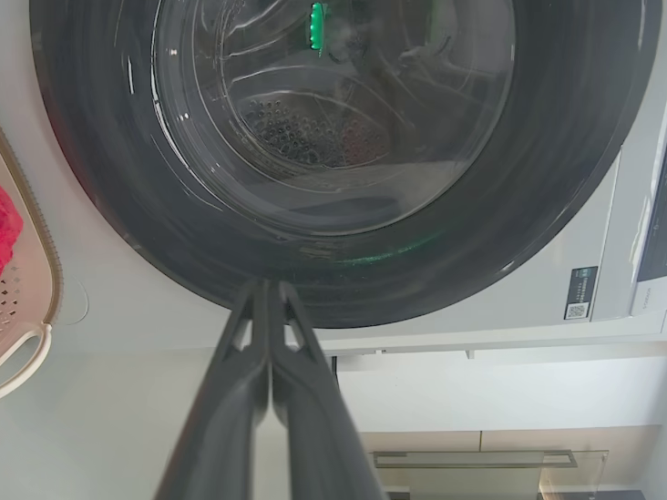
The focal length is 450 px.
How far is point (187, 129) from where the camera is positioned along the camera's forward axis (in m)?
0.399

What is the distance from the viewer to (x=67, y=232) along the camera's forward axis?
441mm

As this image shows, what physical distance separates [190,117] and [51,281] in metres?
0.223

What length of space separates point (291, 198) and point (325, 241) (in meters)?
0.058

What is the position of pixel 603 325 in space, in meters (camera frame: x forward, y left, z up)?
(0.519, -0.285, -0.080)

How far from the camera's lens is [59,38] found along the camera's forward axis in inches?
12.61

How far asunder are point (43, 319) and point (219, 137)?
0.258 m

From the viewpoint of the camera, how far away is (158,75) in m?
0.367

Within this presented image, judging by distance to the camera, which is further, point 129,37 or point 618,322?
point 618,322

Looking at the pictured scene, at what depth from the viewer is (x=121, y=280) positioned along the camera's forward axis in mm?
472

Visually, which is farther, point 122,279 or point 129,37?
point 122,279

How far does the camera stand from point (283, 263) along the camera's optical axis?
43.0 cm

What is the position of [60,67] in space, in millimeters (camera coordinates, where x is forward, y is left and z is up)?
(330, 221, 150)

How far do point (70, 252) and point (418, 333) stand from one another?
39.5cm

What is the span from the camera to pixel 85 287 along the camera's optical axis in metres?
0.478

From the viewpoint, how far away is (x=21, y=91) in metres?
0.361

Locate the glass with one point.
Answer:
(333, 76)
